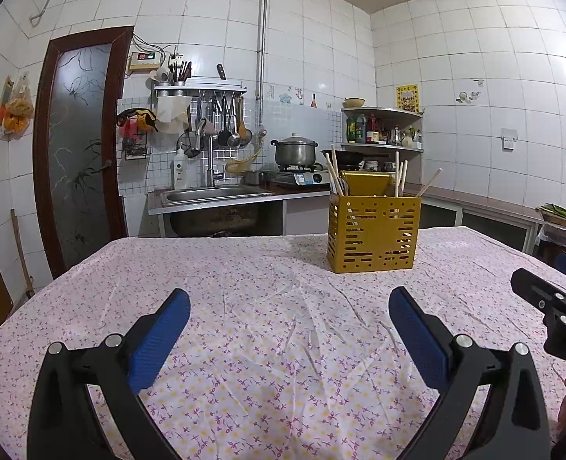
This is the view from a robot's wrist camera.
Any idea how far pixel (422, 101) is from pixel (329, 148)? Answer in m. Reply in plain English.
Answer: Pixel (422, 101) and pixel (329, 148) sit about 1.01m from each other.
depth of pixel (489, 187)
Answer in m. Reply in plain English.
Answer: The z-distance from the camera to pixel (489, 187) is 1.36m.
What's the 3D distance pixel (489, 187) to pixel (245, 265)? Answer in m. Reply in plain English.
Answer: Between pixel (489, 187) and pixel (245, 265), the distance is 1.96m.
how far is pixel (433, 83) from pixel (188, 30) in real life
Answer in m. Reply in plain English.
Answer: The Euclidean distance from pixel (188, 30) to pixel (433, 83) measures 2.02m.
